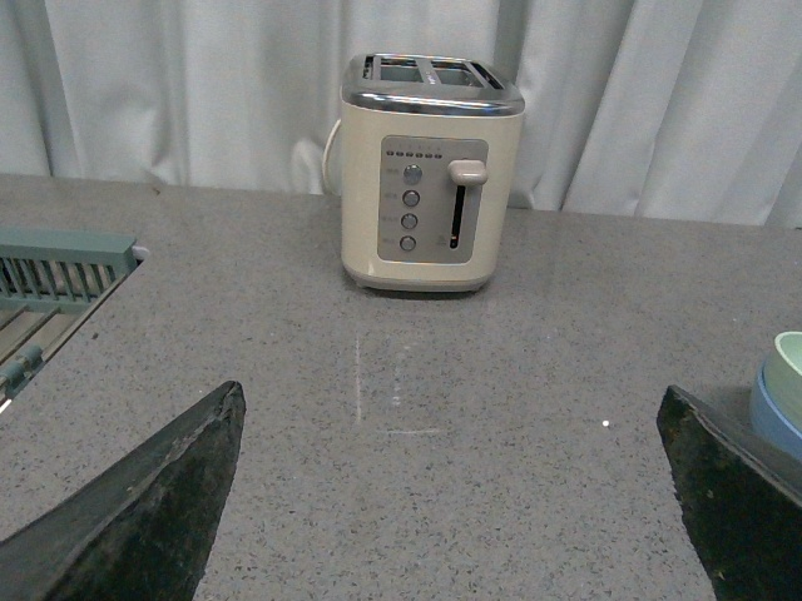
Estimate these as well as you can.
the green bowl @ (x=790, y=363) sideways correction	Right: 23.3 cm
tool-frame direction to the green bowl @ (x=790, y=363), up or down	Down
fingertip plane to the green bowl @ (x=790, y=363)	17.1 cm
